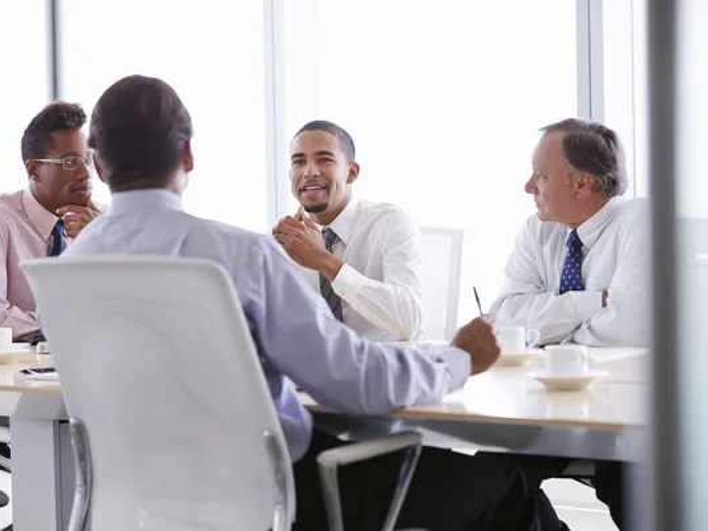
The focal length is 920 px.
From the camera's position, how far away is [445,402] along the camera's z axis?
5.15ft

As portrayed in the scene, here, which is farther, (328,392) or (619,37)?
(619,37)

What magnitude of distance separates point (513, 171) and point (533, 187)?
1.67 metres

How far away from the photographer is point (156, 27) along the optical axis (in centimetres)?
568

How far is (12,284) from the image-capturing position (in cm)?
323

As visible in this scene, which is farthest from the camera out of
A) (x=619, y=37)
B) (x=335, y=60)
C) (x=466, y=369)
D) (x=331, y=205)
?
(x=335, y=60)

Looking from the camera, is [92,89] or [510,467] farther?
[92,89]

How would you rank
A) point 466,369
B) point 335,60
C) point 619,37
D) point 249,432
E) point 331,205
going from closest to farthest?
point 249,432, point 466,369, point 331,205, point 619,37, point 335,60

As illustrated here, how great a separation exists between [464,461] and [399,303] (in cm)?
110

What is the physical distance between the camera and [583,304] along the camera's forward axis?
9.07 feet

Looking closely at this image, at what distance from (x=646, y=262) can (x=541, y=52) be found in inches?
168

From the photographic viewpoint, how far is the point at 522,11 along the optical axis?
468cm

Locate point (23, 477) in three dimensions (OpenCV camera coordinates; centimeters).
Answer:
(-75, 48, 210)

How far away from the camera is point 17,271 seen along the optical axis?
322cm

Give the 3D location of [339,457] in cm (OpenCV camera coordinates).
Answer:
(-2, 29, 136)

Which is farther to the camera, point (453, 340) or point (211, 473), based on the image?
point (453, 340)

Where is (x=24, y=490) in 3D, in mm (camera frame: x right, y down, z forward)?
(-752, 514, 2103)

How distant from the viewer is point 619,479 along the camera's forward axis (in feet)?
6.77

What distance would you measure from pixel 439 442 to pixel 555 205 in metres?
1.68

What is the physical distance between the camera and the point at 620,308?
2.66m

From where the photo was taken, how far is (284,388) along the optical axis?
1.55 metres

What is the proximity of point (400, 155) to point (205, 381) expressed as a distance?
3854mm

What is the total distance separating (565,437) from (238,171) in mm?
4329
